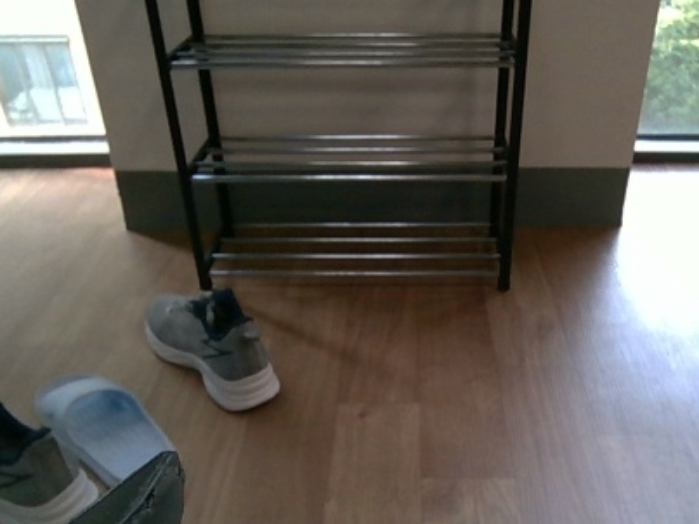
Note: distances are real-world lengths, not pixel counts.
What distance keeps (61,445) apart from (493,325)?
587 millimetres

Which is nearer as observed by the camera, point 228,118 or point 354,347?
point 354,347

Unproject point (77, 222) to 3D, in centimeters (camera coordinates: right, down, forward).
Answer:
(-50.6, -7.0, 135.3)

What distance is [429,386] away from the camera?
0.890 m

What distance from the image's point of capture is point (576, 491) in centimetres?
72.0

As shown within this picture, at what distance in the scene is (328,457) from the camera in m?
0.790

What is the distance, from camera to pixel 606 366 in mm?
905

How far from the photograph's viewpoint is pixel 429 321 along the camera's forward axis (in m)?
1.021

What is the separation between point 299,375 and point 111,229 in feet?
1.916

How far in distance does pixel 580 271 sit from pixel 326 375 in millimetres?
485

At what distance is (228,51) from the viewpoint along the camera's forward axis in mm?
1113

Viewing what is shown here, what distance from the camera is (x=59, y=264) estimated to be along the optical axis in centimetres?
121.9

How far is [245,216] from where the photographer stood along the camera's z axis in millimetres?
1342

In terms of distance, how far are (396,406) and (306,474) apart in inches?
5.91

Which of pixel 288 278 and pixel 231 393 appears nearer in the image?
pixel 231 393

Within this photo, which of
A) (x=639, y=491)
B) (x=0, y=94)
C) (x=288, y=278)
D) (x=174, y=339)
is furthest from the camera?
(x=0, y=94)

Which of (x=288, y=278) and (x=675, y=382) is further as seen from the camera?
(x=288, y=278)

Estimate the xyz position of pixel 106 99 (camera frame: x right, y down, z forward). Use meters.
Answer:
(-0.424, -0.282, 1.285)

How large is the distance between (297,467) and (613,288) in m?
0.598

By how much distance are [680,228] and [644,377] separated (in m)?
0.485

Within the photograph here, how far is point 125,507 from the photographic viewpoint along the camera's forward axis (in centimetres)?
8.4

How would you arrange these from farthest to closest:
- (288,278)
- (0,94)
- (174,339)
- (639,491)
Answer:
(0,94)
(288,278)
(174,339)
(639,491)

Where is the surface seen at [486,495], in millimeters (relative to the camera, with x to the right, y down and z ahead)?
(149, 254, 724)
